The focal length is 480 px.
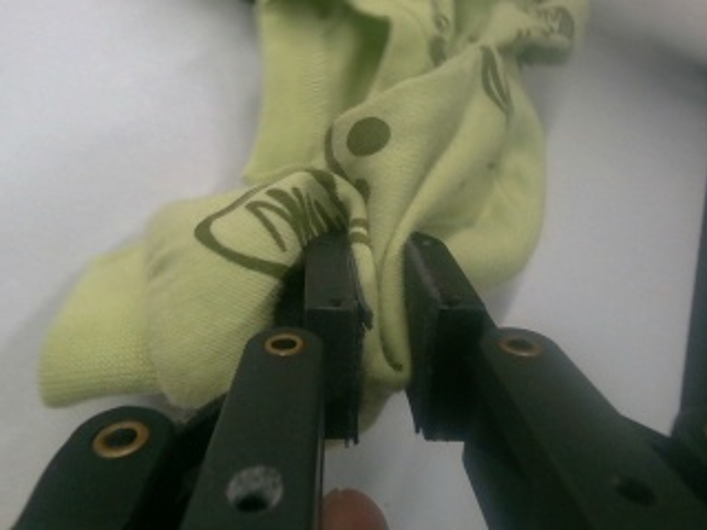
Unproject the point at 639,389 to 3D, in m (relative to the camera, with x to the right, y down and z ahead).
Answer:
(0.091, 0.040, 0.159)

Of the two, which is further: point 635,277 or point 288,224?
point 635,277

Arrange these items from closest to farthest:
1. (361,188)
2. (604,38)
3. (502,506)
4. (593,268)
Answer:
(502,506)
(361,188)
(593,268)
(604,38)

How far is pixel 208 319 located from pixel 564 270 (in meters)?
0.133

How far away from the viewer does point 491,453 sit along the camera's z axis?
2.83 inches

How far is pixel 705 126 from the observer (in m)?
0.252

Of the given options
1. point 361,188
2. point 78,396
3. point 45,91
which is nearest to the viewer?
point 78,396

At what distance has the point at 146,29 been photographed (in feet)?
0.608

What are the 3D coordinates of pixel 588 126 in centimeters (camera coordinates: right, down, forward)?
(10.7, -6.3, 22.7)

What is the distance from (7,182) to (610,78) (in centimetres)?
27.2

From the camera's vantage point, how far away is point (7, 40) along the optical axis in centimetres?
16.3

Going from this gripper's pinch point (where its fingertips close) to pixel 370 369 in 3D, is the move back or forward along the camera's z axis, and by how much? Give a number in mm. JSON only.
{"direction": "back", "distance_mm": 20}

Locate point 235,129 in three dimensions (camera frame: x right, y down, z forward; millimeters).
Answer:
(-43, -49, 169)

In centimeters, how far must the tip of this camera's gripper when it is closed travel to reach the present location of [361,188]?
2.0

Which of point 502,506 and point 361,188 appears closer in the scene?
point 502,506

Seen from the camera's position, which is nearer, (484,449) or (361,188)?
(484,449)

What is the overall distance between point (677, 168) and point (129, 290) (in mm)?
238

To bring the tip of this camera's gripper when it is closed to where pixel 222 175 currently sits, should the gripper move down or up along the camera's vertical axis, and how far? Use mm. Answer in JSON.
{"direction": "up", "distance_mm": 32}

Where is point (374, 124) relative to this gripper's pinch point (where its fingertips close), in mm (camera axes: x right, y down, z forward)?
(2, -36, 5)

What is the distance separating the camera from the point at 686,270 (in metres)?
0.193

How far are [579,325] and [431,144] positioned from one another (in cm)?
8.7

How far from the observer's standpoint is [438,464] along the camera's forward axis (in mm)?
128

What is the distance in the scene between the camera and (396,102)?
4.64 inches

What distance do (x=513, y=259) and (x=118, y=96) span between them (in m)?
0.145

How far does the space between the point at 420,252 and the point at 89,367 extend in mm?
71

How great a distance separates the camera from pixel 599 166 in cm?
21.3

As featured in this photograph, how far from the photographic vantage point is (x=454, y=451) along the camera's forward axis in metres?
0.131
